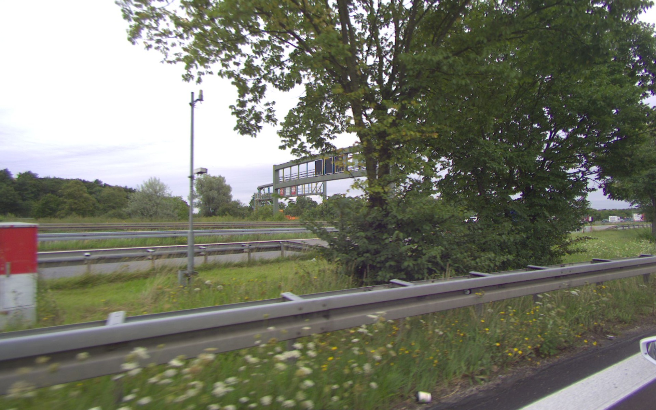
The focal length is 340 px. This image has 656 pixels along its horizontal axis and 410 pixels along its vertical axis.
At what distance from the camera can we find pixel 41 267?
5293 mm

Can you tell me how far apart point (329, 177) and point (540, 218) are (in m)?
28.6

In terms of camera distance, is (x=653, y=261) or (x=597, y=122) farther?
(x=597, y=122)

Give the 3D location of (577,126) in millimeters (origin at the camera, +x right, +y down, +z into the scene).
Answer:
(7618, -2401, 10353)

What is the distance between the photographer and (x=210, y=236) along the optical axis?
19398 mm

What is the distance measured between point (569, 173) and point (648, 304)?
232 inches

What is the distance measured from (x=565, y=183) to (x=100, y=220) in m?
33.9

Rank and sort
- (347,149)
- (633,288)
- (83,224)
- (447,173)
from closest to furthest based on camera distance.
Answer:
(347,149) < (633,288) < (447,173) < (83,224)

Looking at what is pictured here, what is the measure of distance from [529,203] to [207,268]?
10.1 m

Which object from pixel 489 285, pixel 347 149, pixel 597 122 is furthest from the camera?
pixel 597 122

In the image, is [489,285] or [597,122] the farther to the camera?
[597,122]

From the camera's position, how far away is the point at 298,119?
6.67 metres

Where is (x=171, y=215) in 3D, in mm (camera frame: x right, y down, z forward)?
(-16552, 750, 35073)

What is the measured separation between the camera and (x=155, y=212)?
33825mm

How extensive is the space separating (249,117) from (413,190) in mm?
3652

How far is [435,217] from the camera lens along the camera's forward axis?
16.0 feet

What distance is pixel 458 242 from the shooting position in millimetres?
5933

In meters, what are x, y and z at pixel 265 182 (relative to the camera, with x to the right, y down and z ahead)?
(-13.01, -4.66, 67.01)

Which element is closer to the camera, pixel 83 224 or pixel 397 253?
pixel 397 253

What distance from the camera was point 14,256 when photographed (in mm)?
4985

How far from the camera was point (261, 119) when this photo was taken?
7.32 metres

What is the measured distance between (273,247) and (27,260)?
670 centimetres

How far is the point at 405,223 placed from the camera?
5.07m
